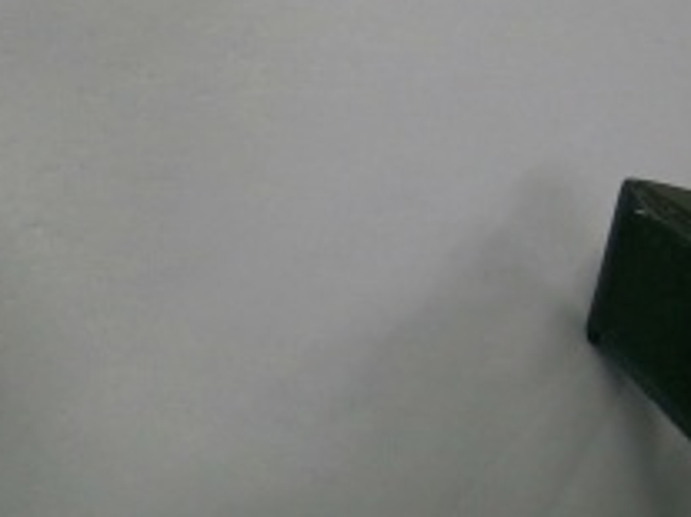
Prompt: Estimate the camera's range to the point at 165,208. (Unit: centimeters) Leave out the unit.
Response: 10.3

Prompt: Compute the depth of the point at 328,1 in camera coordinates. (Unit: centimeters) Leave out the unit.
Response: 12.2

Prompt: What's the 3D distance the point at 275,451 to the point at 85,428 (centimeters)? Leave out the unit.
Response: 2.5

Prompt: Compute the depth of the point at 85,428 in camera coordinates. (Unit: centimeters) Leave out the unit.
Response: 9.0

